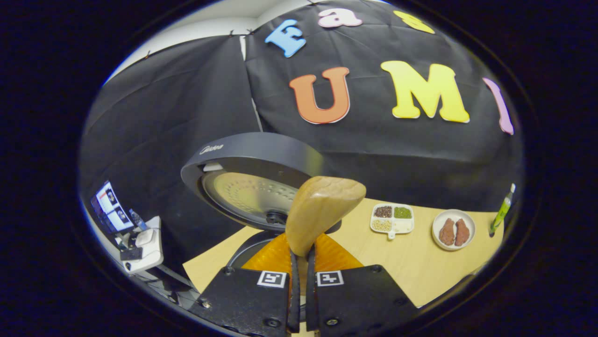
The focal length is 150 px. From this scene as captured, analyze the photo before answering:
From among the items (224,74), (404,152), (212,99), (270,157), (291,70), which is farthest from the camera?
(212,99)

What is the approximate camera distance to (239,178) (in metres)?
0.164

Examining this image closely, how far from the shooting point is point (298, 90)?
0.614m

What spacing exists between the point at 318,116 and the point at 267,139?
58.3 centimetres

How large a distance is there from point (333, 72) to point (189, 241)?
5.084 feet

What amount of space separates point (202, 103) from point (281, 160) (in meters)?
1.014

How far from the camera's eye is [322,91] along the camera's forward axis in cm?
56.8

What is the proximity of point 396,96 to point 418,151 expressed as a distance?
262mm

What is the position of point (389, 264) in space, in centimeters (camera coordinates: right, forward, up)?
(24.7, 27.4, -28.5)

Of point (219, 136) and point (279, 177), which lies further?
point (219, 136)

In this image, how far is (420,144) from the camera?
0.431 meters

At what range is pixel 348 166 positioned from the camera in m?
0.661

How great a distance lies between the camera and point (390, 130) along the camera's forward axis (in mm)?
495

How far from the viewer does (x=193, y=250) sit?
82.6cm

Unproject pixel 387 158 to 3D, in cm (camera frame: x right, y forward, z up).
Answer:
(36.4, 54.4, 6.2)

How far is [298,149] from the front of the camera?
124mm

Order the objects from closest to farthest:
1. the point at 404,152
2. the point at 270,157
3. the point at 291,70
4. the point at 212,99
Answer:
the point at 270,157 → the point at 404,152 → the point at 291,70 → the point at 212,99

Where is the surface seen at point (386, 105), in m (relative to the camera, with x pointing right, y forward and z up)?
(0.344, 0.460, 0.300)

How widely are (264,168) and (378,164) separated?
589 mm

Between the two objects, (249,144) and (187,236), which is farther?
(187,236)

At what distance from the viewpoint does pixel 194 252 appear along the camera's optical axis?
0.831 m

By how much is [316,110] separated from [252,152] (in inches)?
23.86
